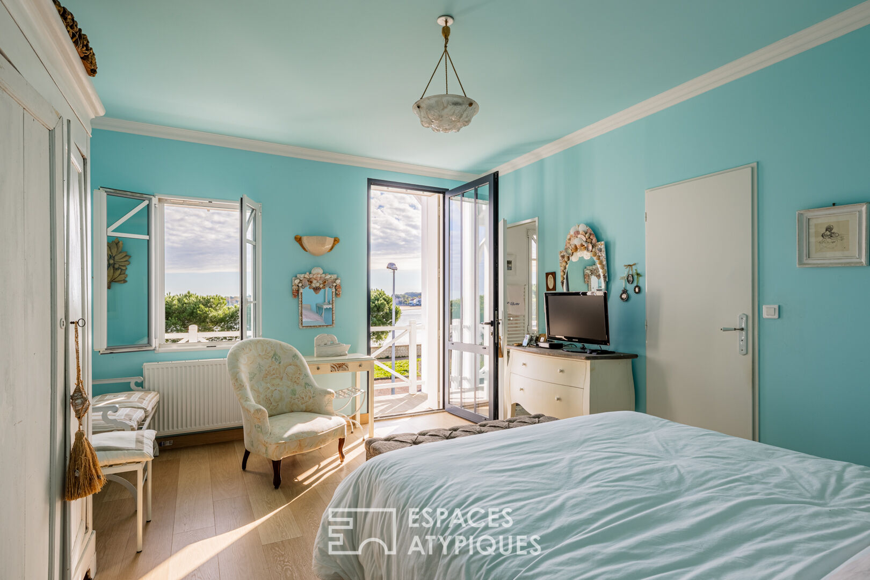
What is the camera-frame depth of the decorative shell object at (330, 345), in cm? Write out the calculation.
Edge pixels: (314, 346), (350, 345)
True span across the view: about 33.5 cm
Apparent span = sqrt((350 - 314)^2 + (346 - 345)^2) = 36 px
Focal length: about 450 px
Depth = focal length * true span / apparent span = 450 * 33.5 / 36 = 418.8 cm
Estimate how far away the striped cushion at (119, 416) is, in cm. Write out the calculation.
Edge pixels: (91, 422), (144, 417)
True span across the view: about 33.9 cm
Apparent span = sqrt((144 - 91)^2 + (422 - 417)^2) = 53 px
Depth = focal length * true span / apparent span = 450 * 33.9 / 53 = 287.8 cm
